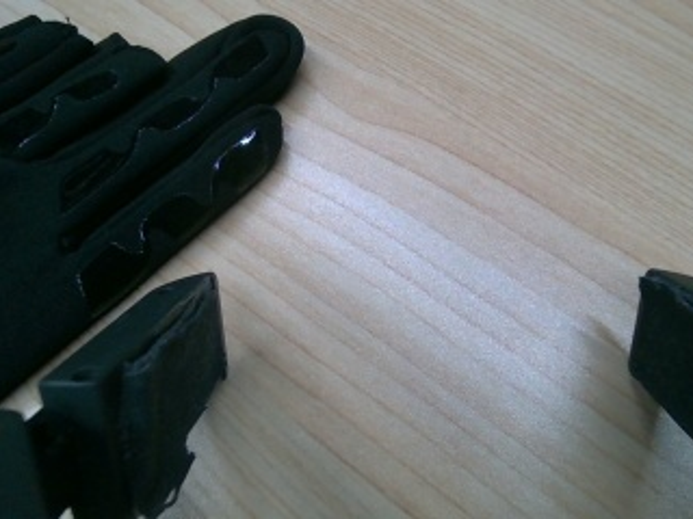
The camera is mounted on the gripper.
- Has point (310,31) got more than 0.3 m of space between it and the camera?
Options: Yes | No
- No
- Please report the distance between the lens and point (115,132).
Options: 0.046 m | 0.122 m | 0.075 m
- 0.122 m
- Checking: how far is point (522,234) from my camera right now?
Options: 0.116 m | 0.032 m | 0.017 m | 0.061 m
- 0.116 m
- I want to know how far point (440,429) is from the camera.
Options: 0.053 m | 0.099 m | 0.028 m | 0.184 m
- 0.099 m
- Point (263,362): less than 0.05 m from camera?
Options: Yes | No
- No
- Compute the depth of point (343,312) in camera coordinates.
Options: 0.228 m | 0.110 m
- 0.110 m
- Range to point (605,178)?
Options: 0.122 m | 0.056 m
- 0.122 m
